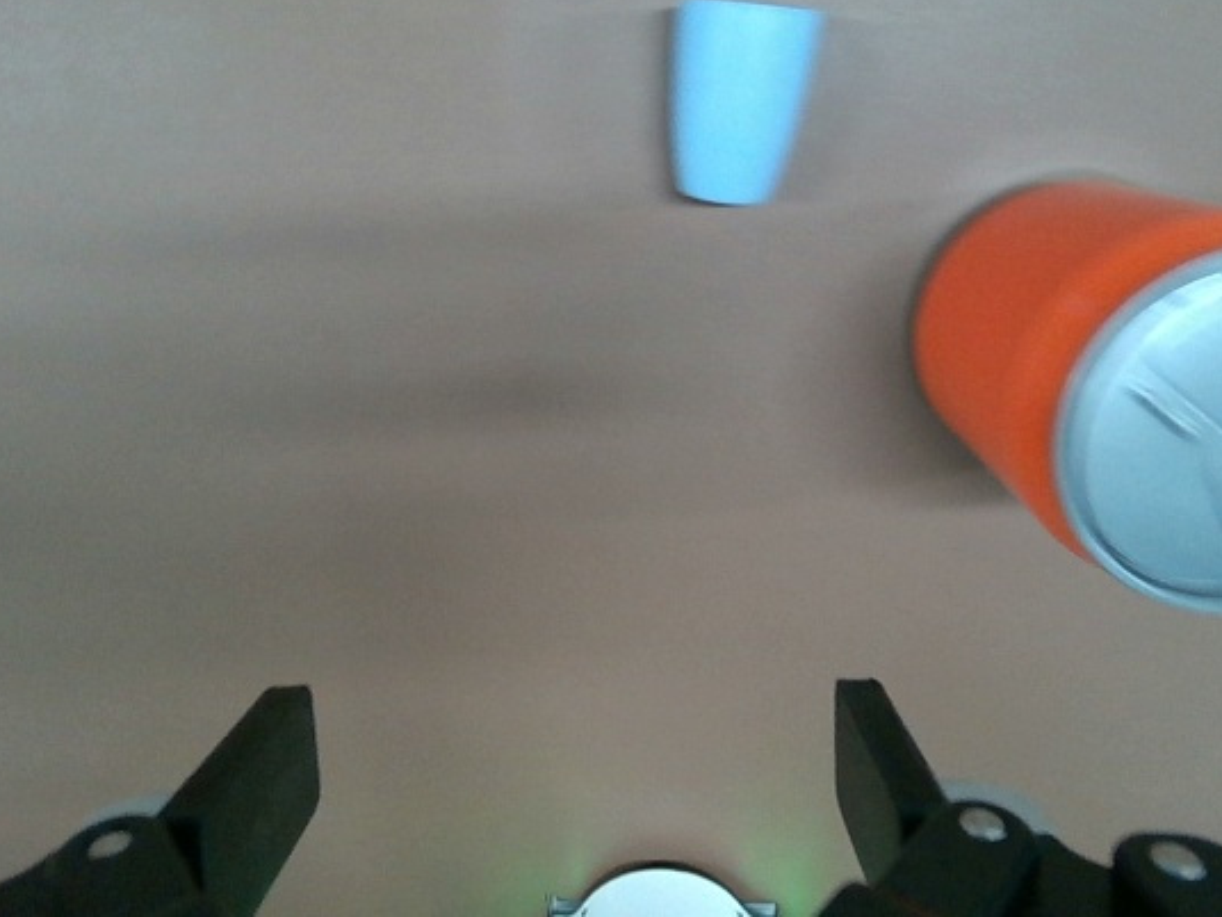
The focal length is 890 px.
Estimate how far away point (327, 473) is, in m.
0.61
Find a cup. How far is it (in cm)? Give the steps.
Position in the image: (744, 60)
Endpoints: (730, 205), (750, 3)
Size in pixels = √((750 - 730)² + (205 - 3)²) = 203 px
True size ≈ 10.9 cm
Depth = focal length · true size / size in pixels = 890 · 10.9 / 203 = 47.8 cm
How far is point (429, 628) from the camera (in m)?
0.65
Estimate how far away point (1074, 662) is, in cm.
63.2
